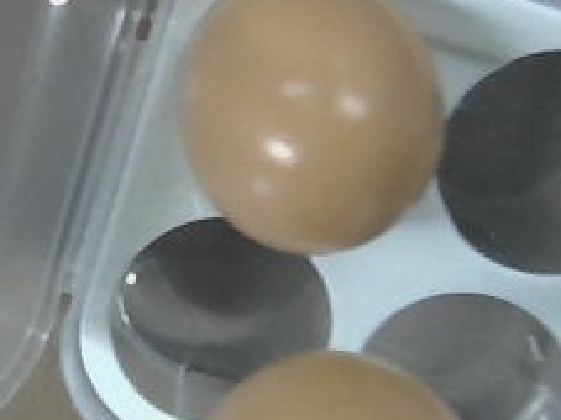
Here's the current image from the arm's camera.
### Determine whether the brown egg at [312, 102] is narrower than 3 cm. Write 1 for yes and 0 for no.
0

